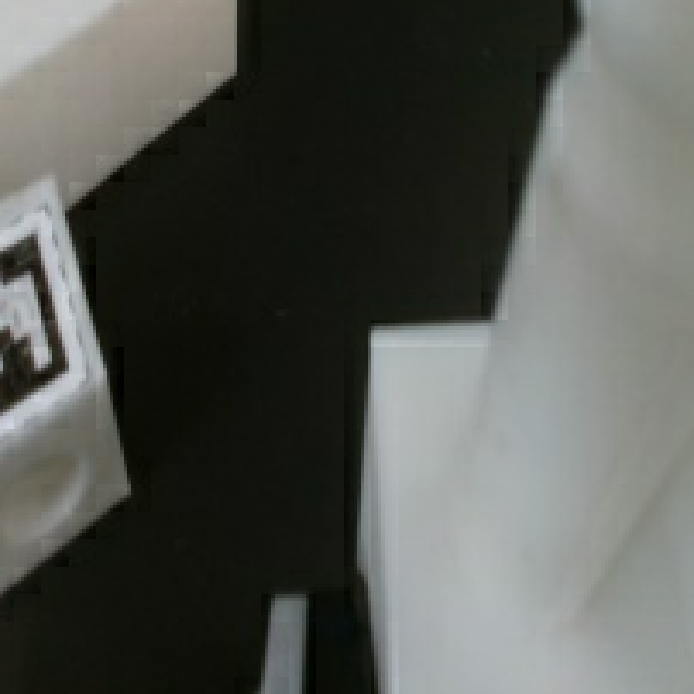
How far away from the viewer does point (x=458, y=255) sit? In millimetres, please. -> 164mm.
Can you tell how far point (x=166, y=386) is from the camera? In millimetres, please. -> 134mm.
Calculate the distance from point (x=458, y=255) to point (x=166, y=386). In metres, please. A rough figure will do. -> 0.09m.
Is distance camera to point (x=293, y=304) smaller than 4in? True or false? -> False.
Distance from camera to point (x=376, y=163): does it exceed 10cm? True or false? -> True.
